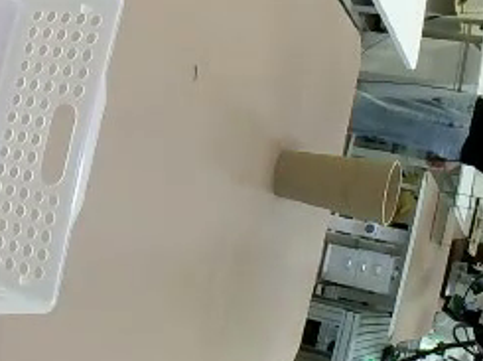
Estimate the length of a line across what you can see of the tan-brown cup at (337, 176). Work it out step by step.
True span ≈ 7.0 cm
Edge pixels: (331, 209), (341, 157)
Span in the image = √((341 - 331)² + (209 - 157)²) = 53 px
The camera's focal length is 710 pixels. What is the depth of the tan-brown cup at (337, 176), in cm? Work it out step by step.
Depth = focal length · true span / span in the image = 710 · 7.0 / 53 = 93.8 cm
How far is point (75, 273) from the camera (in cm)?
58.7
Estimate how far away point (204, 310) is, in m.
0.827
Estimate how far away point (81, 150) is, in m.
0.444
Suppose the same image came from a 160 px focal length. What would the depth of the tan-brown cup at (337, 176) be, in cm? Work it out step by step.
Depth = focal length · true span / span in the image = 160 · 7.0 / 53 = 21.1 cm
